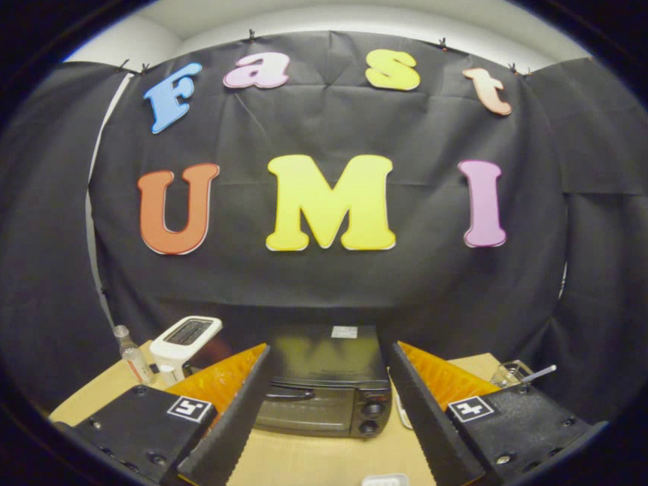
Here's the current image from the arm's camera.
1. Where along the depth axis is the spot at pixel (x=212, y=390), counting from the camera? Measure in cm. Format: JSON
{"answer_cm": 8.1}
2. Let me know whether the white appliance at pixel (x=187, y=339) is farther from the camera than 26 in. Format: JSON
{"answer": false}
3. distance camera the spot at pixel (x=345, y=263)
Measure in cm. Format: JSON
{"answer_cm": 64.2}
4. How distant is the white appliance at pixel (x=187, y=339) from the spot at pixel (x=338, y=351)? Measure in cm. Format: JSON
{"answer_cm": 33.3}
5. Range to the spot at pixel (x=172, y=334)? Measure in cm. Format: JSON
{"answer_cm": 44.2}
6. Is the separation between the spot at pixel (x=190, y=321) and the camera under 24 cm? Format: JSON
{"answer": false}
